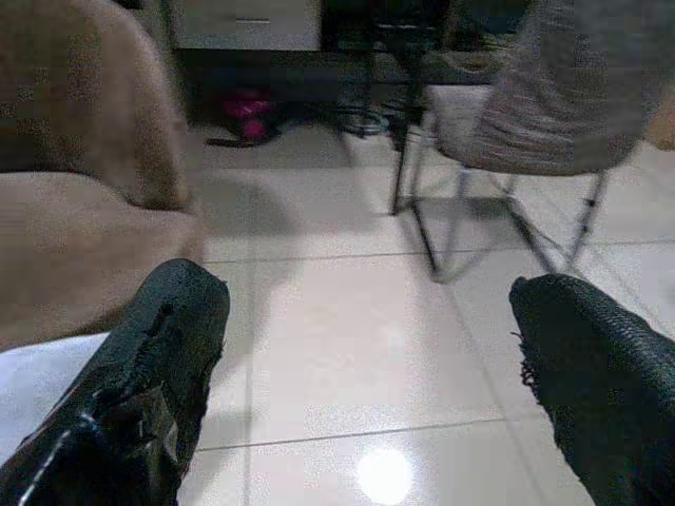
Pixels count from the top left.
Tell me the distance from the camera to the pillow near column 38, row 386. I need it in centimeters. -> Roughly 53.8 centimeters
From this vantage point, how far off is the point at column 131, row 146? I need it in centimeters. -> Roughly 73.4 centimeters
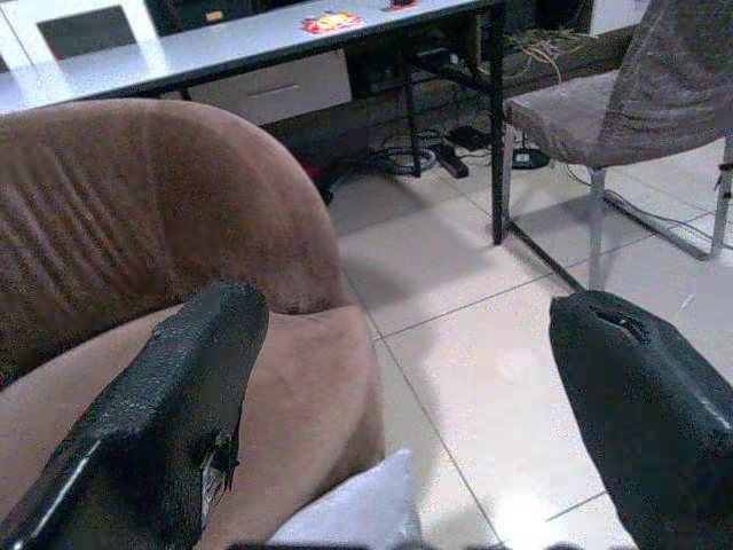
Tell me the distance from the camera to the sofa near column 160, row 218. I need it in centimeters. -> Roughly 77.8 centimeters
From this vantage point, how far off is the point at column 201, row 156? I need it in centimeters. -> Roughly 72.8 centimeters
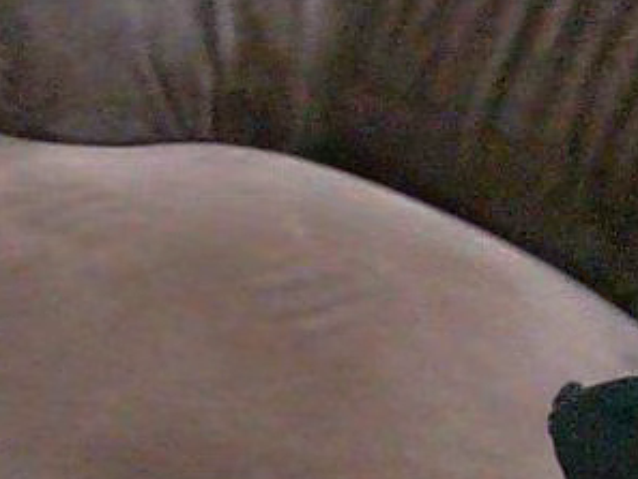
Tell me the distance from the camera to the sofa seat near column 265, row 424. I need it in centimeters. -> Roughly 41.5 centimeters
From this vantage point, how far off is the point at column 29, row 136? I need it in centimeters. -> Roughly 65.9 centimeters
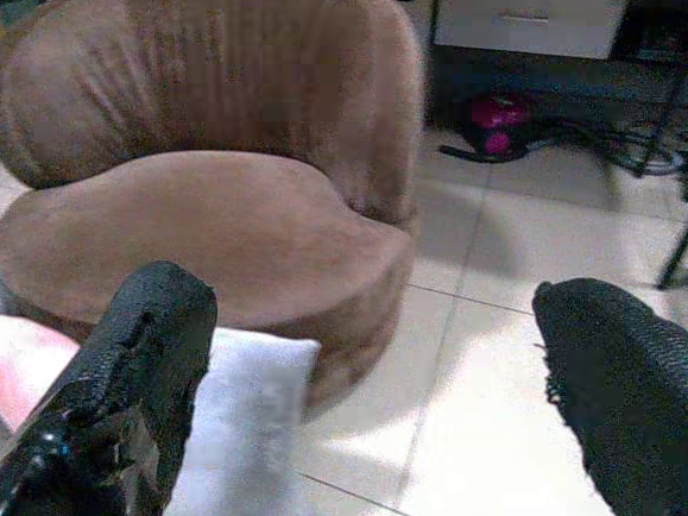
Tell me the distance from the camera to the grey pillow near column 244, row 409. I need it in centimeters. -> Roughly 60.2 centimeters
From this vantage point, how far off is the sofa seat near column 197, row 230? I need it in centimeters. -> Roughly 76.5 centimeters
